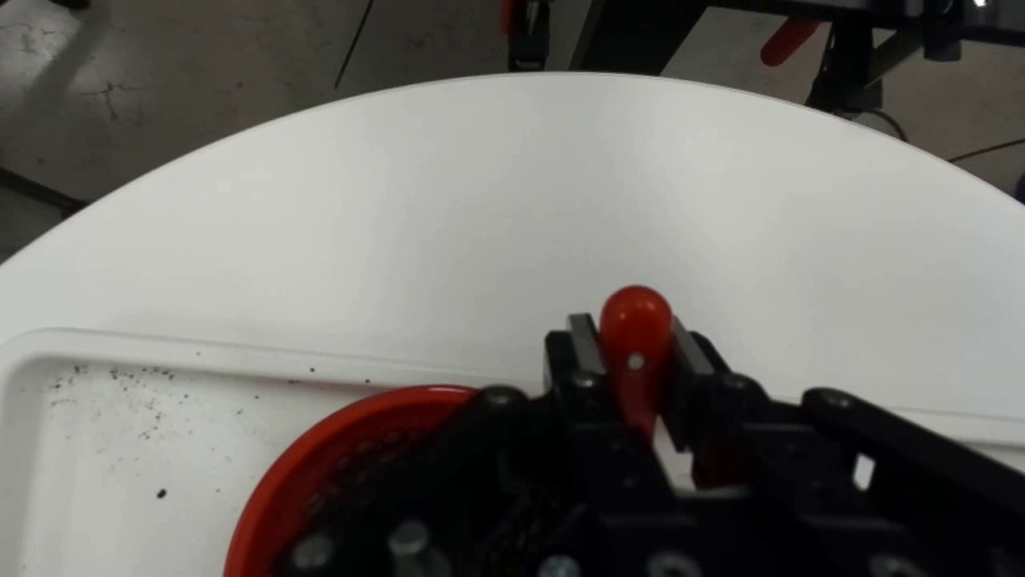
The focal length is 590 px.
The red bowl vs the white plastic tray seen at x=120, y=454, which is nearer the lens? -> red bowl
